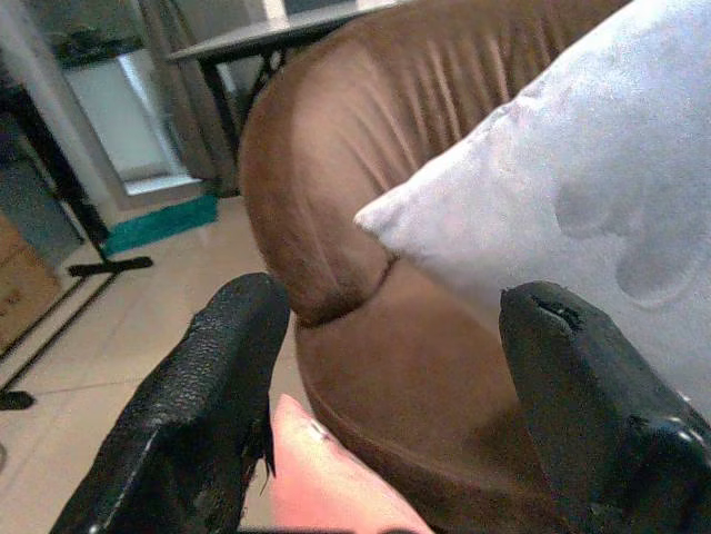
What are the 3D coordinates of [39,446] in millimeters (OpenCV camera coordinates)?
(-750, 417, 1060)

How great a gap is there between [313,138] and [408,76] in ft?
0.756

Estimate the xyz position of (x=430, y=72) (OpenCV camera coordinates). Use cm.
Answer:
(11.6, -32.1, 74.7)

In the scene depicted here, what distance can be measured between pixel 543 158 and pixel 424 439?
1.133 feet

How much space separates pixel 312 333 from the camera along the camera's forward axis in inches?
26.02

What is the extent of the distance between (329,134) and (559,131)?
450 millimetres

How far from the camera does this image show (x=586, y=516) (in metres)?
0.069

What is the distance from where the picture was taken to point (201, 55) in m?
0.908

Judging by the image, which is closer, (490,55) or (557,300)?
(557,300)

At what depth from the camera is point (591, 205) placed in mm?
231

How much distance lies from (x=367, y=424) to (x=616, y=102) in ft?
1.370

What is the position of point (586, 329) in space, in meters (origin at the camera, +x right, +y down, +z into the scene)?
(0.037, 0.010, 0.073)

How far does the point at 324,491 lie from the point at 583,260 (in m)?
0.391

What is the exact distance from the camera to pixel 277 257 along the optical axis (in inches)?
23.57

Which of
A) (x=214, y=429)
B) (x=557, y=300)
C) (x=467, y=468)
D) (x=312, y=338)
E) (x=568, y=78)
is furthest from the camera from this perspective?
(x=312, y=338)

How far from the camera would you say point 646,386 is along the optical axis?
6.3 centimetres

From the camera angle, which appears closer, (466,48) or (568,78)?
(568,78)

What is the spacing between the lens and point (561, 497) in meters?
0.076

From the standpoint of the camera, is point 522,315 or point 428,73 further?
point 428,73

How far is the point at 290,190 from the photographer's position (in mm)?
586

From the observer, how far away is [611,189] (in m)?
0.226

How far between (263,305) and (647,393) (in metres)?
0.061

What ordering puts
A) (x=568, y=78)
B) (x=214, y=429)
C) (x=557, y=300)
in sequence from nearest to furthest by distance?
(x=214, y=429) < (x=557, y=300) < (x=568, y=78)
